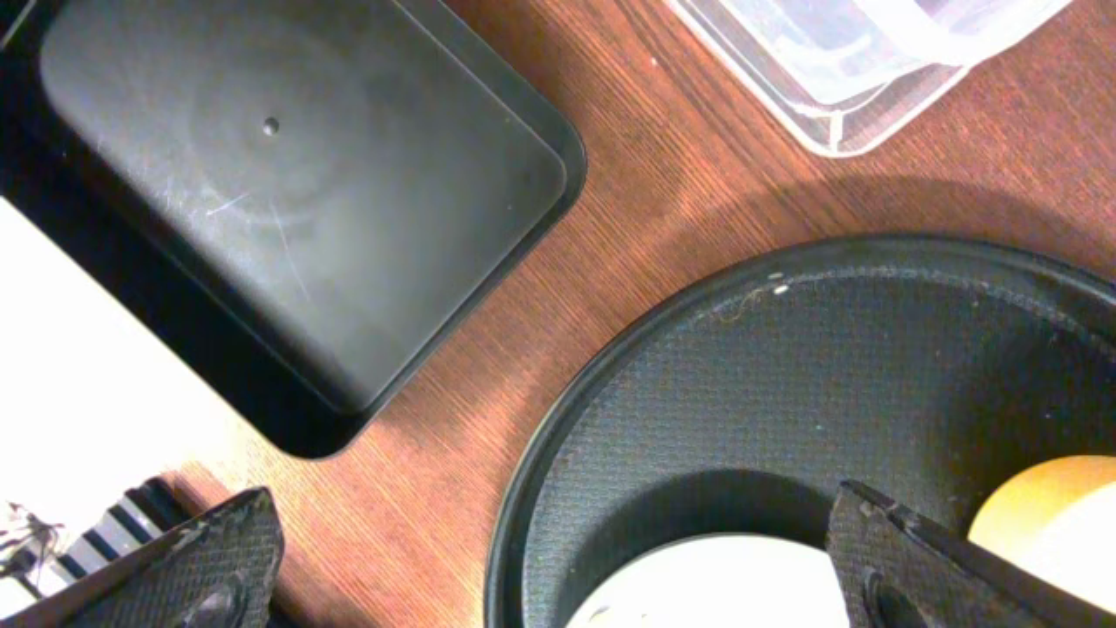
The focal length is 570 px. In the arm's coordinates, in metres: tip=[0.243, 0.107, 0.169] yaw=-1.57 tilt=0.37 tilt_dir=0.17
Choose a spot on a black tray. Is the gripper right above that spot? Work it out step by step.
Black tray: pixel (319, 145)
Going straight down, the gripper lands at: (583, 352)
Error right in the image: about -0.127 m
Error up in the image: about 0.098 m
Image right, in the arm's axes = (cos(yaw), sin(yaw)) = (cos(-1.57), sin(-1.57)) = (0.001, -1.000)
Image up, in the arm's axes = (-sin(yaw), cos(yaw)) = (1.000, 0.001)
Move = error right * image right + error up * image up = -0.127 * (0.001, -1.000) + 0.098 * (1.000, 0.001) = (0.098, 0.127) m
New position = tip + move = (0.243, 0.107) + (0.098, 0.127) = (0.341, 0.234) m
Distance to move = sqrt(0.098^2 + 0.127^2) = 0.160 m
Lined up (within 0.02 m)? 0.160 >= 0.02, so no
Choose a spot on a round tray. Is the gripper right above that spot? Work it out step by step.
Round tray: pixel (893, 363)
Going straight down, the gripper lands at: (583, 352)
Error right in the image: about 0.145 m
Error up in the image: about -0.001 m
Image right, in the arm's axes = (cos(yaw), sin(yaw)) = (cos(-1.57), sin(-1.57)) = (0.001, -1.000)
Image up, in the arm's axes = (-sin(yaw), cos(yaw)) = (1.000, 0.001)
Move = error right * image right + error up * image up = 0.145 * (0.001, -1.000) + (-0.001) * (1.000, 0.001) = (-0.001, -0.145) m
New position = tip + move = (0.243, 0.107) + (-0.001, -0.145) = (0.242, -0.038) m
Distance to move = sqrt((-0.001)^2 + (-0.145)^2) = 0.145 m
Lined up (within 0.02 m)? 0.145 >= 0.02, so no
